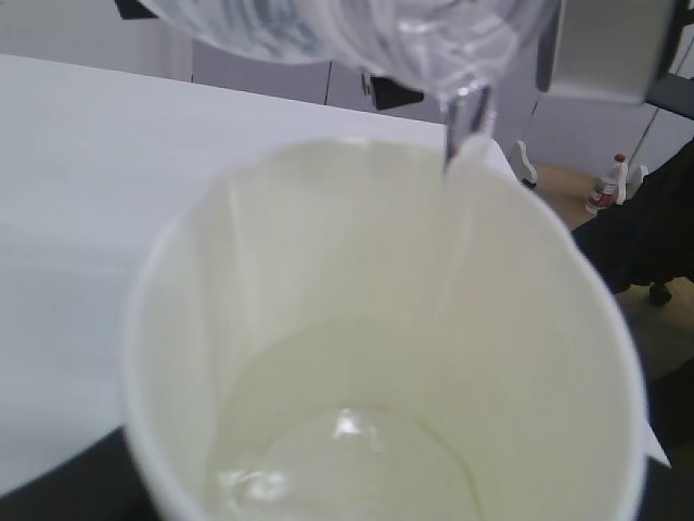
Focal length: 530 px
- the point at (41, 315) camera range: 23.7 centimeters.
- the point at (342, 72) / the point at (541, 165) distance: 92.1 centimeters.
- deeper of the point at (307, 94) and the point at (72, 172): The point at (307, 94).
